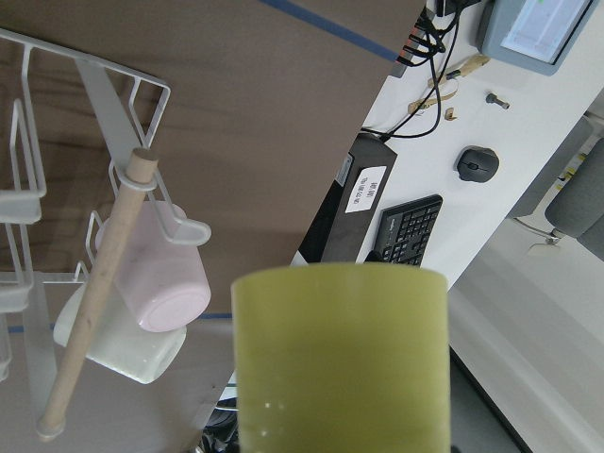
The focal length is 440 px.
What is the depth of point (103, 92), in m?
0.29
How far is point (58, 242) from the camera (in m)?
0.42
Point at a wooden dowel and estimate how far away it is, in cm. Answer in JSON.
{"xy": [143, 160], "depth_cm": 21.9}
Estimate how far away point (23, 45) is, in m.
0.31
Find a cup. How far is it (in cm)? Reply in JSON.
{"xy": [343, 343], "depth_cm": 11.5}
